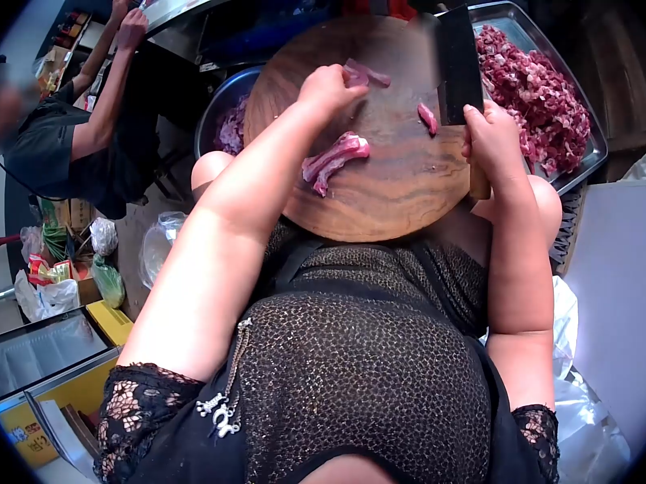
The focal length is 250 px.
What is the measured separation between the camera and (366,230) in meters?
0.406

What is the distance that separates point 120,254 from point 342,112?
61.53 inches

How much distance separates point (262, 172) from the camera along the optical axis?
25.0 centimetres

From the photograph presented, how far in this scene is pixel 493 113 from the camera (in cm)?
21.1

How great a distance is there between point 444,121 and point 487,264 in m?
0.220

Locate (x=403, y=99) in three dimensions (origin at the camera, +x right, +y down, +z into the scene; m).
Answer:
(0.139, -0.247, 0.363)

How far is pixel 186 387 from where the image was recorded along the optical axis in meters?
0.134

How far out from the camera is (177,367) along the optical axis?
0.133 metres

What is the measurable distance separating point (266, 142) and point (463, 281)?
322 millimetres

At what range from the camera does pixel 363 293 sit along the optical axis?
0.295m

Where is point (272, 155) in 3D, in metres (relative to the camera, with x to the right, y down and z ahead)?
(-0.058, -0.096, 0.262)

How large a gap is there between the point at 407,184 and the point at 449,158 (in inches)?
3.42

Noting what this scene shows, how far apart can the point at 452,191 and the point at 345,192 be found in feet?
0.587

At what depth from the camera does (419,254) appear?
1.258 ft

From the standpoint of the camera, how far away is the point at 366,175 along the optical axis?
1.306ft

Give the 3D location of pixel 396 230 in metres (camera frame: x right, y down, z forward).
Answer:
(0.119, -0.019, 0.392)

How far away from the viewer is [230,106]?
809 millimetres

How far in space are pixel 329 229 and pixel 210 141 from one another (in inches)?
26.85
